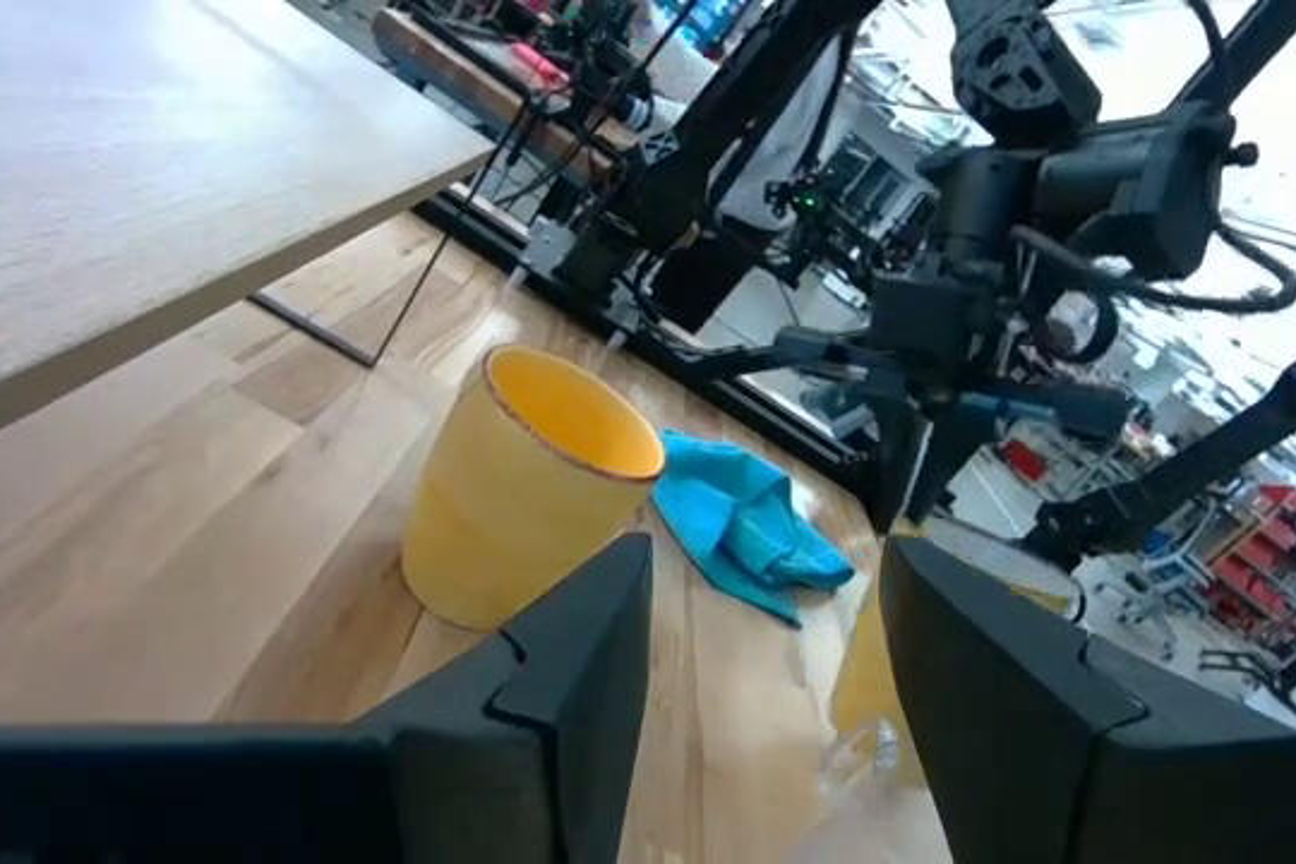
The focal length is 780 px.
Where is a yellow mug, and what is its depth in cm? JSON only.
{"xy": [546, 459], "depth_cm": 29.2}
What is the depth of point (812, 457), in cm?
82.6
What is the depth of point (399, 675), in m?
0.30
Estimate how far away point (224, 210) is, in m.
0.19
